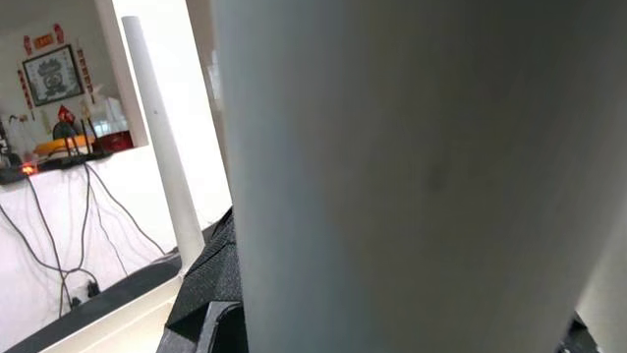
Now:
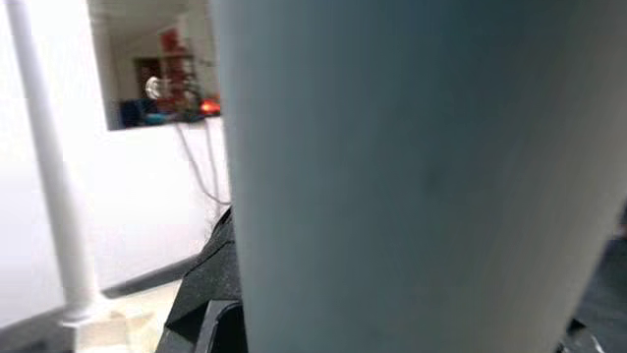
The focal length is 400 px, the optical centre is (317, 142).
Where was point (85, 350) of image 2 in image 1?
out of view
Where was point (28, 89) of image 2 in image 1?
out of view
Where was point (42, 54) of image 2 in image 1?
out of view
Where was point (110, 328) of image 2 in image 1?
out of view
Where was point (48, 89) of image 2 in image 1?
out of view
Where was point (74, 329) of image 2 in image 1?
out of view
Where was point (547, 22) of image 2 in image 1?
out of view
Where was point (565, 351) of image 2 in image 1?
on the gripper
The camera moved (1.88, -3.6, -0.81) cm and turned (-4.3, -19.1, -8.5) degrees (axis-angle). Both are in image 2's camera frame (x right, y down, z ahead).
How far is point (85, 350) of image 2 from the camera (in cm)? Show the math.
Match in image 1: out of view, so can't triangulate
Depth ≈ 43.5 cm
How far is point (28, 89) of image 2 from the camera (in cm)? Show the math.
Match in image 1: out of view, so can't triangulate
Depth ≈ 46.1 cm
